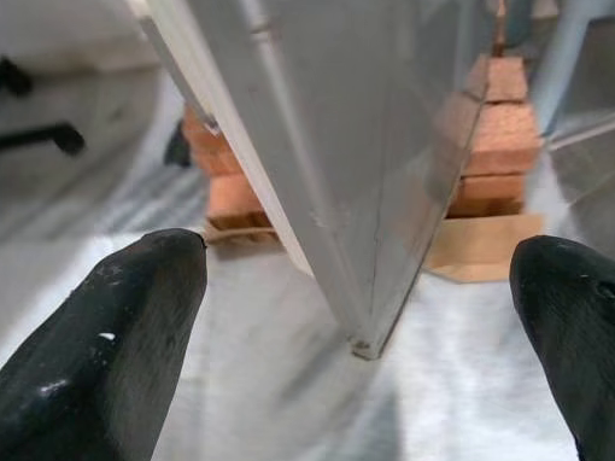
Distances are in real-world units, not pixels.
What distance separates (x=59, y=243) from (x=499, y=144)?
33.80 inches

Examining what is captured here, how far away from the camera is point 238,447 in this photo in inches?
29.78

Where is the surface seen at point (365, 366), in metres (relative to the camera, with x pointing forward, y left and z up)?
(0.763, -0.092, -0.213)

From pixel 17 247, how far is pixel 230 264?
478 mm

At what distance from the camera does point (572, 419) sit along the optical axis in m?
0.079

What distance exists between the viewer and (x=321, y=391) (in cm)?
76.2

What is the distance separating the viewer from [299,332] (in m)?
0.813

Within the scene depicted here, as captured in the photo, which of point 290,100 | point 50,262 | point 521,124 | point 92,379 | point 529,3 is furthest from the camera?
point 50,262

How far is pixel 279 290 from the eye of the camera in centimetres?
85.7

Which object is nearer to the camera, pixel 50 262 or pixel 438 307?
pixel 438 307

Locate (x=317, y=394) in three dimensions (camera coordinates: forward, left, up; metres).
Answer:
(0.762, -0.017, -0.255)

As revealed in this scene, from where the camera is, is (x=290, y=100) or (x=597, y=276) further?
(x=290, y=100)

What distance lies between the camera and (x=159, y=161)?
1.060 m

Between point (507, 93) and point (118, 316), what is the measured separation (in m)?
0.760

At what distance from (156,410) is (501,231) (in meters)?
0.758

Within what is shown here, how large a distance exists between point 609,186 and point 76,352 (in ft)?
3.091

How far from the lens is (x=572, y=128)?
0.853m

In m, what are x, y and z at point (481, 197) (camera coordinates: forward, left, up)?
(0.768, -0.279, 0.053)

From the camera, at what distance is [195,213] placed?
971mm

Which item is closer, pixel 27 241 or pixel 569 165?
pixel 569 165

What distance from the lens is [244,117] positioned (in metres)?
0.243

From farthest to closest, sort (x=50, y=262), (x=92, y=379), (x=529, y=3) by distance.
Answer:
(x=50, y=262) → (x=529, y=3) → (x=92, y=379)

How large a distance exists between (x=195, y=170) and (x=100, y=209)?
0.215 m
